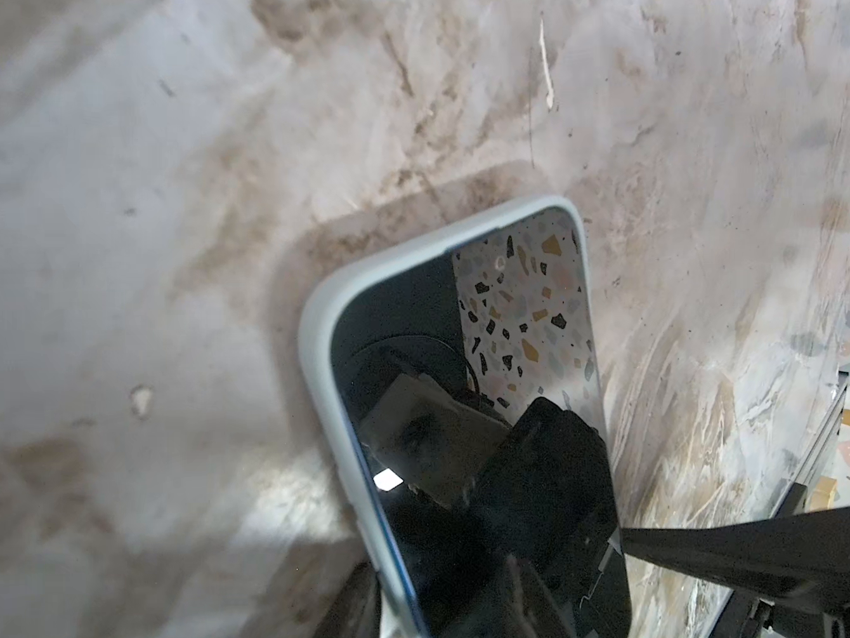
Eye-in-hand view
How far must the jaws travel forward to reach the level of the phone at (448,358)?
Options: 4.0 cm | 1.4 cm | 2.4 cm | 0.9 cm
2.4 cm
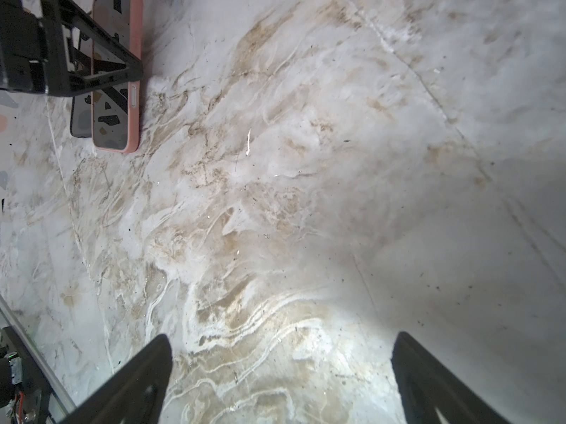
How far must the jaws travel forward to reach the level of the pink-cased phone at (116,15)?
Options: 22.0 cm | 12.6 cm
22.0 cm
